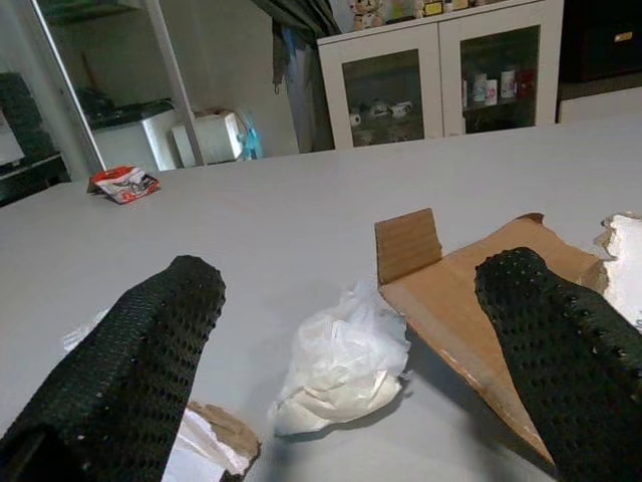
Q: How far off is the crumpled white wad located at <341, 373> from whoever took this picture, in cm? Number only.
A: 16.0
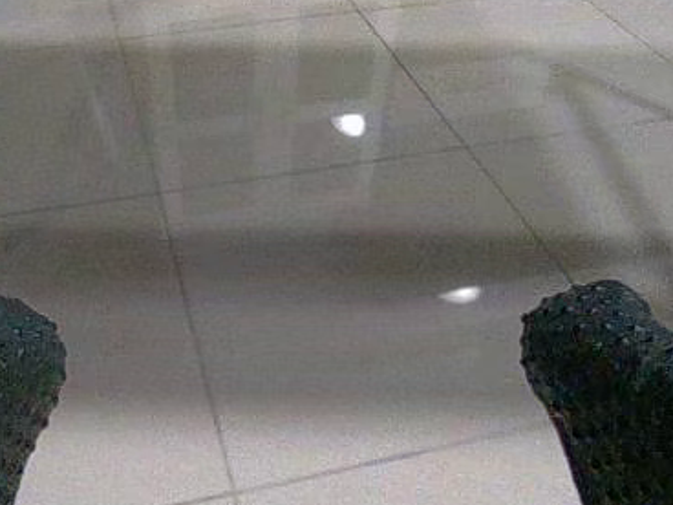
Q: How far off is pixel <214, 379> from whoever took this picture, in cm? Number only.
A: 87.1
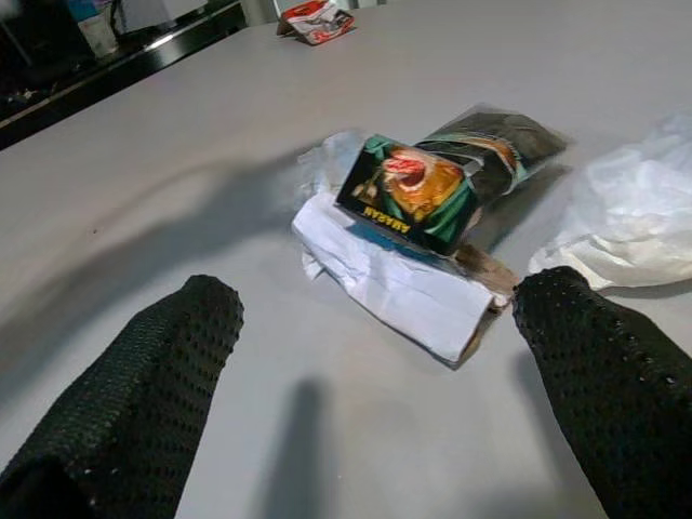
Q: How far off is the red wrapper located at <316, 20> from whoever took this picture, in cm? Number only.
A: 55.0
